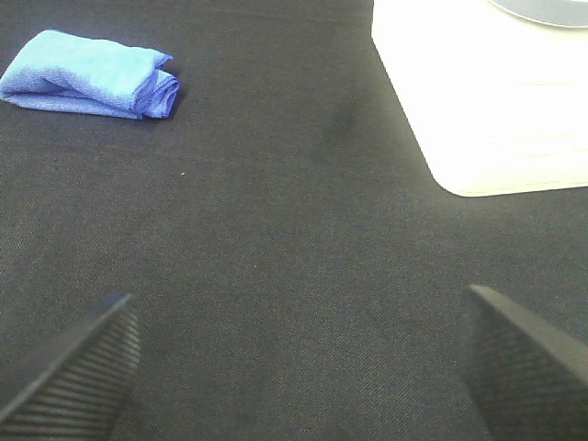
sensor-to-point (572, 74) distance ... 31 centimetres
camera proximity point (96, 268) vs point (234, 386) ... point (234, 386)
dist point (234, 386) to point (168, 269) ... 11 centimetres
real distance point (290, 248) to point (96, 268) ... 16 centimetres
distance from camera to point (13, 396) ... 7 centimetres
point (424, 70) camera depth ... 42 centimetres
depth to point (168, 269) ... 39 centimetres
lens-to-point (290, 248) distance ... 41 centimetres
